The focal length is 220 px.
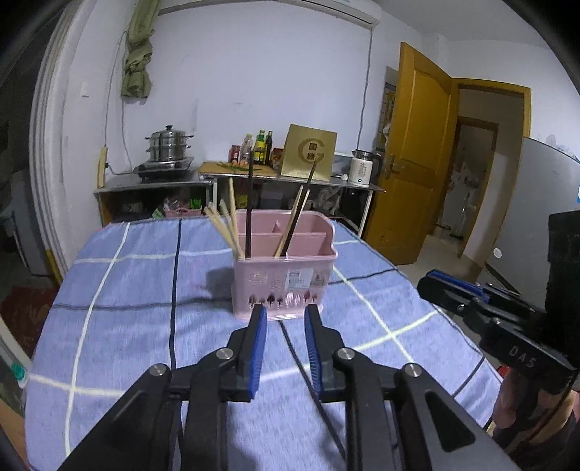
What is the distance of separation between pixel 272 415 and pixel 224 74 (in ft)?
5.86

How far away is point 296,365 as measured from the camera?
0.881 ft

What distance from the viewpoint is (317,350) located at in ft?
0.28

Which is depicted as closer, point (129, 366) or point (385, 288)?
point (129, 366)

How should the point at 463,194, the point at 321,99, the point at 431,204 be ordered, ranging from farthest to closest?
the point at 463,194 > the point at 431,204 > the point at 321,99

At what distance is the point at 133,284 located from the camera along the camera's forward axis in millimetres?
337

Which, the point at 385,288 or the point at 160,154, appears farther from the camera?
the point at 160,154

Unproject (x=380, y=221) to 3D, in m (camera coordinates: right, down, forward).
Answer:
(0.731, -0.250, 1.628)

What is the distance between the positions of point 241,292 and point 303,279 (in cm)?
9.0

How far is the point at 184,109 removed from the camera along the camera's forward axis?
1.21m

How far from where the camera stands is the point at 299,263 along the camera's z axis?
0.30 m

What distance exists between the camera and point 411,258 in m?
2.04

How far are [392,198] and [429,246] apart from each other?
154.0 cm

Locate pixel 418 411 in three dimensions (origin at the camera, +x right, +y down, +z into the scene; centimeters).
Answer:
(4.1, 5.0, 4.7)

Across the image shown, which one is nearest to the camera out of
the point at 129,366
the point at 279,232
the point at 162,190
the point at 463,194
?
the point at 129,366

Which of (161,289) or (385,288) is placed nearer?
(161,289)

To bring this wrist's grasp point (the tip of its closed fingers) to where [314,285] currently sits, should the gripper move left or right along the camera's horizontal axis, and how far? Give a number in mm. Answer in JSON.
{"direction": "right", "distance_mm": 41}

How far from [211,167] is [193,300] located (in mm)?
1065

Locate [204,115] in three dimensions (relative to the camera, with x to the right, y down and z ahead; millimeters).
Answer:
(-590, -976, 1278)

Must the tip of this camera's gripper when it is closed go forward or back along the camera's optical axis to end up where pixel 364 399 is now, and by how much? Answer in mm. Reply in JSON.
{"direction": "back", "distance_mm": 74}

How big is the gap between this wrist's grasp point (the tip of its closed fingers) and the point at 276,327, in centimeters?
20.5

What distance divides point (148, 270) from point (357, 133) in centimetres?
182.4

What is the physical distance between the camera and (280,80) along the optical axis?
126.7 cm

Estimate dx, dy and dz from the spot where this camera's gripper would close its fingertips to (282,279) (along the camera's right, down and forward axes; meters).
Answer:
(-0.007, 0.001, 0.177)

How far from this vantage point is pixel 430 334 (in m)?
0.33

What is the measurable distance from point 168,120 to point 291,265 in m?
1.58

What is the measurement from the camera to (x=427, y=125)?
4.274 feet
